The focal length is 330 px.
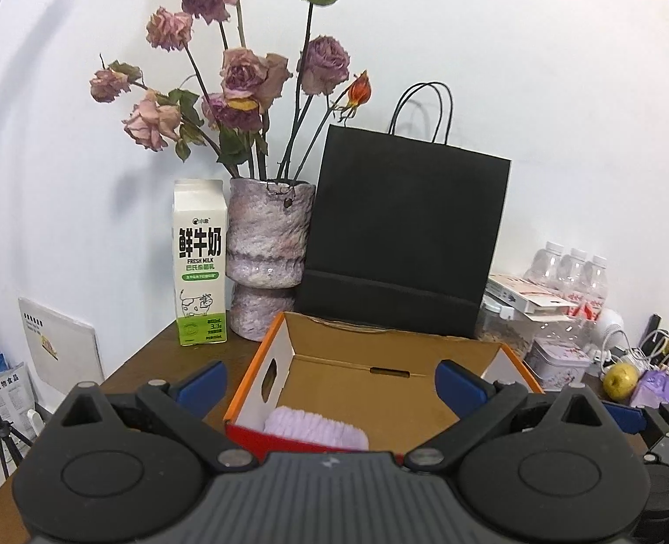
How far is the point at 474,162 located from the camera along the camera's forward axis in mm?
380

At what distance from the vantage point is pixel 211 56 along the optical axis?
0.472 metres

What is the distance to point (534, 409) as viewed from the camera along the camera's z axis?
0.256 feet

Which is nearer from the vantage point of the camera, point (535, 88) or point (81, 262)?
point (535, 88)

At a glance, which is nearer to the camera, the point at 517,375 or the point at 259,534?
the point at 259,534

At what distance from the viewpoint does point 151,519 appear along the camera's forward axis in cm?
3.5

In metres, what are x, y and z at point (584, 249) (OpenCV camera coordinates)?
(0.484, -0.049, 0.494)

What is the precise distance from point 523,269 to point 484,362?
0.670 feet

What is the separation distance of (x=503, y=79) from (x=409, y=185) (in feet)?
0.966

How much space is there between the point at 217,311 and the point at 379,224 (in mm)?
256

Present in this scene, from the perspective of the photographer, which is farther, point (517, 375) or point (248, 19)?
point (248, 19)

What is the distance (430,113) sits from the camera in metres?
0.472

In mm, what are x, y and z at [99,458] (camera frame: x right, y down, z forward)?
(-49, 38, 46)

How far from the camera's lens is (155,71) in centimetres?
48.6

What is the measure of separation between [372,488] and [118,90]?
53.0cm

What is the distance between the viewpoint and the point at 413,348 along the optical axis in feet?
1.427

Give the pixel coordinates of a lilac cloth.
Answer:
[316,430]

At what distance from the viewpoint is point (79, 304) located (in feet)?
2.136
